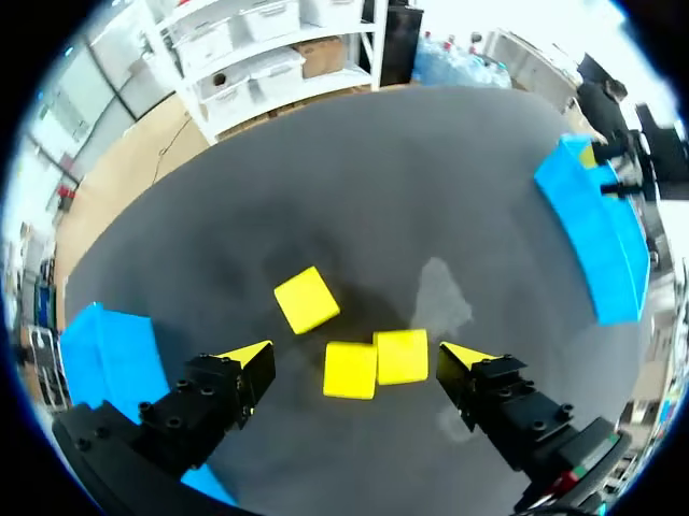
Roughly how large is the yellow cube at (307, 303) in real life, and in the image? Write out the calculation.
Real size ≈ 3.3 cm
Edges: (292, 277), (319, 324)
Apparent size = √((319 − 292)² + (324 − 277)²) = 54 px
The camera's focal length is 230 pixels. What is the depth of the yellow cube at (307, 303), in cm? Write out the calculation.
Distance = focal length × real size / apparent size = 230 × 3.3 / 54 = 14.1 cm
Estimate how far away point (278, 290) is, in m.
0.136
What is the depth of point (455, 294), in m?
0.167
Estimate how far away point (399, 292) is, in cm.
16.7
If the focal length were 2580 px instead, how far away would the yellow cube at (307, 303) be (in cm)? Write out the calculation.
Distance = focal length × real size / apparent size = 2580 × 3.3 / 54 = 157.7 cm
